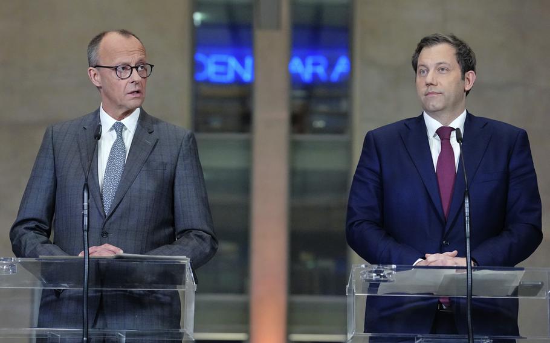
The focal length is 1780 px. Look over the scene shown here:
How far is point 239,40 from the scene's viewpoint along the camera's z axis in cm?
1695

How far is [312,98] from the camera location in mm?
16886

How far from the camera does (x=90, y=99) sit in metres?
16.6

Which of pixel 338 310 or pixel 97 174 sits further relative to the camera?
pixel 338 310

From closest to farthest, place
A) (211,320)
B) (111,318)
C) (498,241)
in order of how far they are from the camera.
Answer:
(111,318)
(498,241)
(211,320)

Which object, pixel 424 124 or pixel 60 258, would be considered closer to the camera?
pixel 60 258

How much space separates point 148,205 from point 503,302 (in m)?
1.96

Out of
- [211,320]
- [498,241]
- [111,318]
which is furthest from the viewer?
[211,320]

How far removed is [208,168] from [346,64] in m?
1.64

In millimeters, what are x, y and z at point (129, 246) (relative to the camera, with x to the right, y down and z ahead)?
(-575, 295, 7062)

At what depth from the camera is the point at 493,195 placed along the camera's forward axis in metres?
7.09

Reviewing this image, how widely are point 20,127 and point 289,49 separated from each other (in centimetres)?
260

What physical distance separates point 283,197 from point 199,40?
5.71 feet

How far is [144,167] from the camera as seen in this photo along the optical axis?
719 centimetres

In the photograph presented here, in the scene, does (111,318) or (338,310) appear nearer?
(111,318)

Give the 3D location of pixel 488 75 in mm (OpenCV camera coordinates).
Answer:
(1977, -894, 16559)

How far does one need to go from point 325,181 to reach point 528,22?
95.3 inches

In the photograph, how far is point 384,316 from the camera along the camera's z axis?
5599 mm

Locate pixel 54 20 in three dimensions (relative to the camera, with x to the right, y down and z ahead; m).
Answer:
(-2.07, -1.41, 16.73)

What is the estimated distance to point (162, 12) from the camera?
1675 cm

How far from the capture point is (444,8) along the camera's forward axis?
1678cm

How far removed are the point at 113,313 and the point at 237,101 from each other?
37.0ft

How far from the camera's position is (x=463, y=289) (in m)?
5.61
